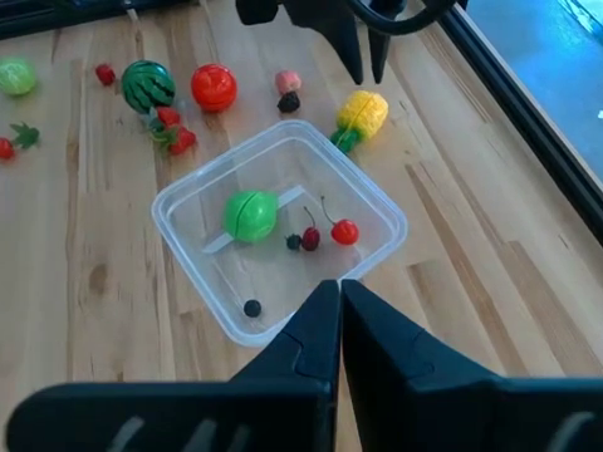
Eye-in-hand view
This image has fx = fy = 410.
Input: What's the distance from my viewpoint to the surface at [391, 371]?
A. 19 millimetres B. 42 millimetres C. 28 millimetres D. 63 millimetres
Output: D. 63 millimetres
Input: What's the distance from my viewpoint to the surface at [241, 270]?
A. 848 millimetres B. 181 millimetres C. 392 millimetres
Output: C. 392 millimetres
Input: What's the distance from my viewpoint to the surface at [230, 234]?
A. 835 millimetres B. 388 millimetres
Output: B. 388 millimetres
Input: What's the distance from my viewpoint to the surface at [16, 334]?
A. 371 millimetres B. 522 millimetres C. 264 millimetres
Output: A. 371 millimetres
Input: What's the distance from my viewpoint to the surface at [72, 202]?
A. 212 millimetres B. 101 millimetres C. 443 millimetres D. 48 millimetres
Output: C. 443 millimetres
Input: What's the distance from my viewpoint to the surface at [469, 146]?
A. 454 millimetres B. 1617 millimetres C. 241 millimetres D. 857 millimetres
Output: A. 454 millimetres
